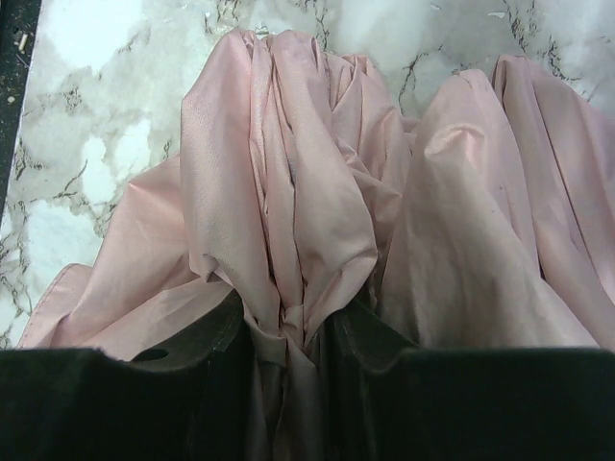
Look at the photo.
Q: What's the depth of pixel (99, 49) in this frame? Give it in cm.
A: 14.9
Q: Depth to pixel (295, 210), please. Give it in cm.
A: 9.9
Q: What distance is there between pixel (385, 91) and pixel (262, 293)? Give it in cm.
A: 9.8
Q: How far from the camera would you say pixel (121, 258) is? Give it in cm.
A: 12.6
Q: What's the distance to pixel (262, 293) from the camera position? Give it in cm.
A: 9.8
